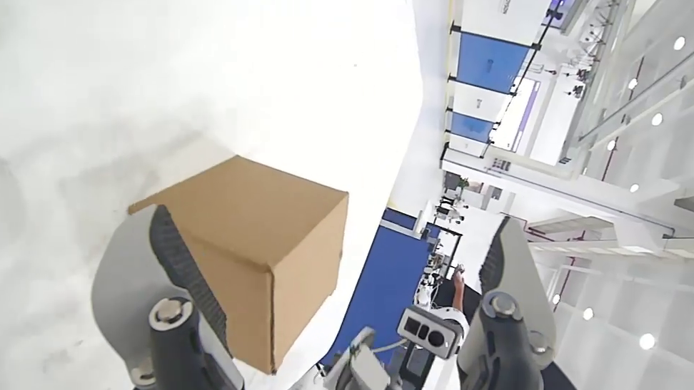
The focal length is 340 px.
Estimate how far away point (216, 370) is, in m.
0.076
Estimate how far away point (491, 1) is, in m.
3.460
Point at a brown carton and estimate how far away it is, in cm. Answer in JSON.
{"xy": [261, 232], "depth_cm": 16.1}
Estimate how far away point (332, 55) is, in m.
0.299
